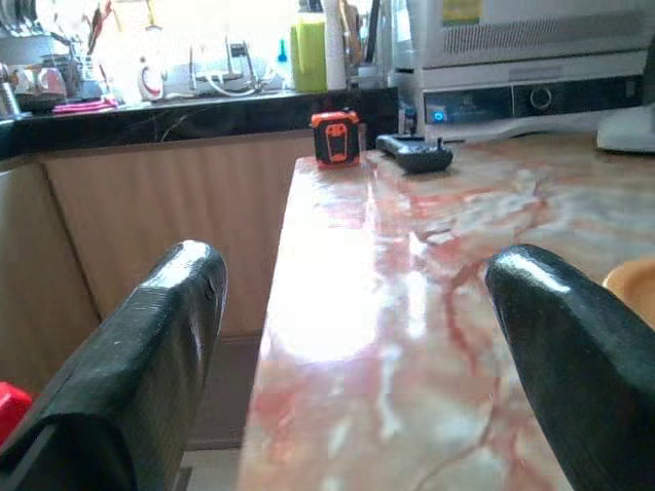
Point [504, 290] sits 9.4 centimeters from the camera.
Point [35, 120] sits 102.7 centimeters from the camera.
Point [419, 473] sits 17.2 centimeters from the camera.
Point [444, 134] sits 89.7 centimeters from the camera.
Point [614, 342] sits 6.3 centimeters from the camera.
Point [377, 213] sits 46.2 centimeters from the camera.
